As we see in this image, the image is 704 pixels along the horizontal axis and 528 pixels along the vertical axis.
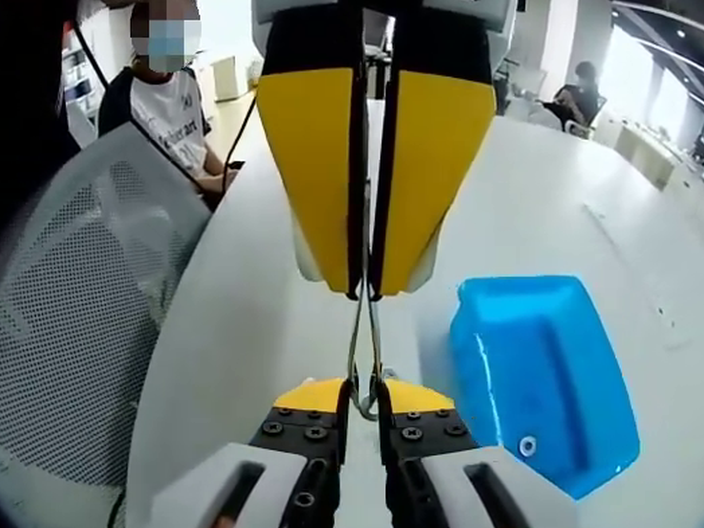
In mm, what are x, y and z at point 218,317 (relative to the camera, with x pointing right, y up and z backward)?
(-116, -47, -225)

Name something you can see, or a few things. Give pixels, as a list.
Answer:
- thin metal tweezers (364,329)

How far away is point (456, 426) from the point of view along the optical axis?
0.229ft

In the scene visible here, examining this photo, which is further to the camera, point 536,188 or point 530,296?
point 536,188

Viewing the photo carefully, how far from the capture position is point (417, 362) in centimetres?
20.2

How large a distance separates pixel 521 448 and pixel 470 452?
5.81 inches

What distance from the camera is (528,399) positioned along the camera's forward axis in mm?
170

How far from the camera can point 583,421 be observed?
14.4cm

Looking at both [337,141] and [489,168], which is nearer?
[337,141]

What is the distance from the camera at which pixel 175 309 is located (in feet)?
0.745

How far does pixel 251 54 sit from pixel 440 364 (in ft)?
15.542

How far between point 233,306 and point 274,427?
181mm

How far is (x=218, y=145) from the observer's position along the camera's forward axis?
7.292 feet

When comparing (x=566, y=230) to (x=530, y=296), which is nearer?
(x=530, y=296)

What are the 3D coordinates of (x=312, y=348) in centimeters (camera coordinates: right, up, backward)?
(-3.1, -6.5, -21.0)

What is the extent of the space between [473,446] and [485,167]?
459 mm

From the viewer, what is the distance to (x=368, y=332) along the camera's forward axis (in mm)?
221

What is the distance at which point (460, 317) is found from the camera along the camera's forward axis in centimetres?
19.1
